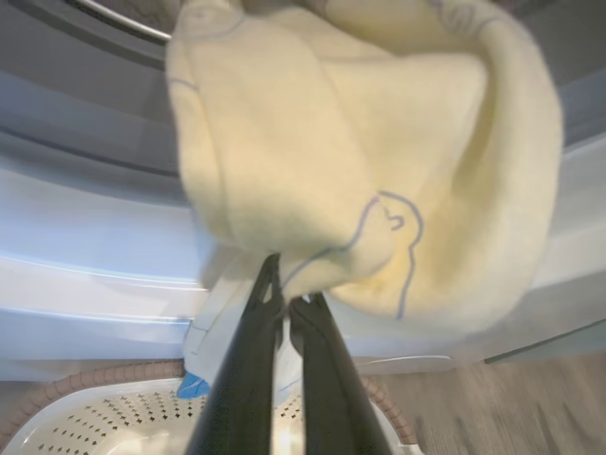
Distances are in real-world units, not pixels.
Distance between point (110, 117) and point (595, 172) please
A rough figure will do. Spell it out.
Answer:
Six inches.
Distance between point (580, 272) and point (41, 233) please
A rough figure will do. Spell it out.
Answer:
Nine inches.
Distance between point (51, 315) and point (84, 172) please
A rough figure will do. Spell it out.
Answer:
Three inches.
